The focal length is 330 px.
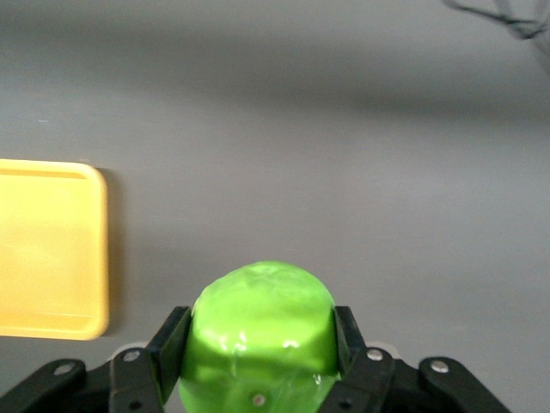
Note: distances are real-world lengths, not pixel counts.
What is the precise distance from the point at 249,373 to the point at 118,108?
0.464 meters

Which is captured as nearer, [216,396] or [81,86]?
[216,396]

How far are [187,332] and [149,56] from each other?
44.2cm

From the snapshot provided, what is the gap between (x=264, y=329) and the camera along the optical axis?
0.434 feet

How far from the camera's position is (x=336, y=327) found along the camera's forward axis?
0.141m

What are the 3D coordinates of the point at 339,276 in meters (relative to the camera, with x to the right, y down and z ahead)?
(0.094, 0.105, 0.506)

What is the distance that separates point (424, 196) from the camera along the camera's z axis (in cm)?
49.0

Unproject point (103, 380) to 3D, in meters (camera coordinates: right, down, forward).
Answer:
(-0.056, 0.056, 0.106)

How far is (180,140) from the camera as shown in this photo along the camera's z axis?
484mm

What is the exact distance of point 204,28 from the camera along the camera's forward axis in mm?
464

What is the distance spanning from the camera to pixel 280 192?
49.2 centimetres

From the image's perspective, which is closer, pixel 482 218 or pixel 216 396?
pixel 216 396

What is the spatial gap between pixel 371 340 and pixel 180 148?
0.414 meters

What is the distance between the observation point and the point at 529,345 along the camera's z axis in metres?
0.517

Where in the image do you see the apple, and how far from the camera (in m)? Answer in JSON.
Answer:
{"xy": [262, 331], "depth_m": 0.131}

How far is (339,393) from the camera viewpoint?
8.6 centimetres

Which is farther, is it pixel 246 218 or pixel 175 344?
pixel 246 218

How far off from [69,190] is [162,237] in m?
0.156
